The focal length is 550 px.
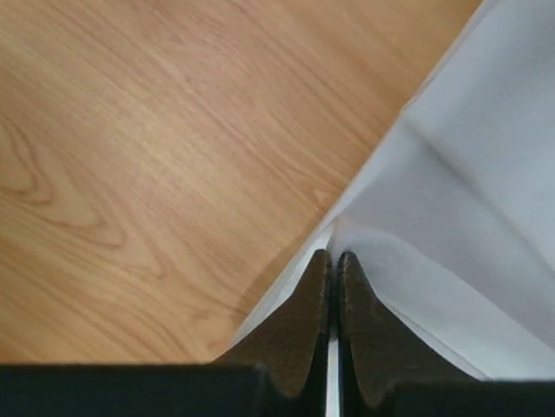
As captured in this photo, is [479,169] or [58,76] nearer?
[479,169]

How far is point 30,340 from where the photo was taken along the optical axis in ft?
0.730

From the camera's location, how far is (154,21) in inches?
7.05

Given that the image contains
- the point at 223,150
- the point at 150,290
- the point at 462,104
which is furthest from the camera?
the point at 150,290

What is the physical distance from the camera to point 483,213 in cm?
17.3

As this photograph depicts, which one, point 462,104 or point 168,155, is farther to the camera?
point 168,155

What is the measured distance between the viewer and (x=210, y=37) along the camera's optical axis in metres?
0.177

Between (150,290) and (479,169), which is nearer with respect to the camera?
(479,169)

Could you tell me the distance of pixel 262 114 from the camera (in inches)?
7.15

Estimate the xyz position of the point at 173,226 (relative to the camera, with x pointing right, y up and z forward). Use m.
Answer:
(-0.036, -0.006, 0.199)

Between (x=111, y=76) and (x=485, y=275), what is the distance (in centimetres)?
14.0

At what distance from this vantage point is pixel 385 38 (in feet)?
0.550

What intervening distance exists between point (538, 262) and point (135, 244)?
0.139 meters

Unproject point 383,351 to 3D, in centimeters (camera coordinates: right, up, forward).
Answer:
(1.6, -2.2, 8.3)

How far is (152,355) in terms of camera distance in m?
0.215

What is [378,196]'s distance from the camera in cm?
17.9

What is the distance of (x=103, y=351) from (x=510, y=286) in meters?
0.152

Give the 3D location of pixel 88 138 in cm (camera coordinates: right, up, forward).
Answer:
(-6.4, 2.4, 19.5)

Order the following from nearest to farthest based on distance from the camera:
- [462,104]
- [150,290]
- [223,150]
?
[462,104] < [223,150] < [150,290]

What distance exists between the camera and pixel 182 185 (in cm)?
19.4

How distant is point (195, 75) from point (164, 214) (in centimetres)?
5.0

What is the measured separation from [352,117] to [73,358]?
5.58 inches

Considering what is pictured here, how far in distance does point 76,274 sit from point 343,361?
15.5cm
